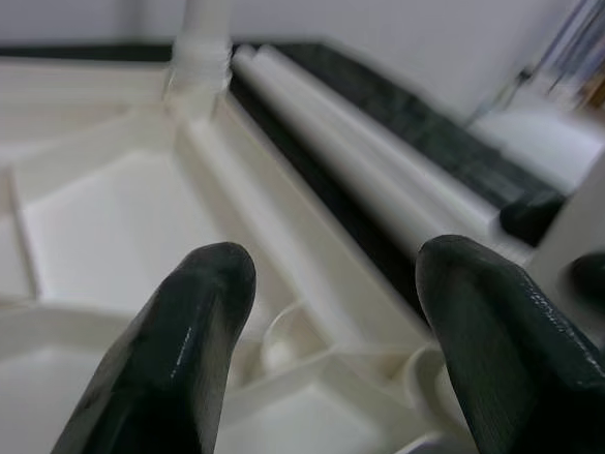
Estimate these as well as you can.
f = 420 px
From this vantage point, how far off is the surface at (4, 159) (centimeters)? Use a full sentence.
The distance between the lens and the surface at (4, 159) is 27.3 cm.

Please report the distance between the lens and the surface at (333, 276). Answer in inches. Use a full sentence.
Seen from the camera, the surface at (333, 276) lies at a depth of 11.1 in.

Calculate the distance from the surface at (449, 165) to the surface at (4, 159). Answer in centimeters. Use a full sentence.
The vector from the surface at (449, 165) to the surface at (4, 159) has a length of 43.6 cm.

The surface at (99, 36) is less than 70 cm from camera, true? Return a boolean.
true

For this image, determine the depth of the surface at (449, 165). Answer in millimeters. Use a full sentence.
The estimated depth of the surface at (449, 165) from the camera is 507 mm.

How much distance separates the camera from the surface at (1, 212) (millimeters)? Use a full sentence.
The estimated depth of the surface at (1, 212) from the camera is 255 mm.

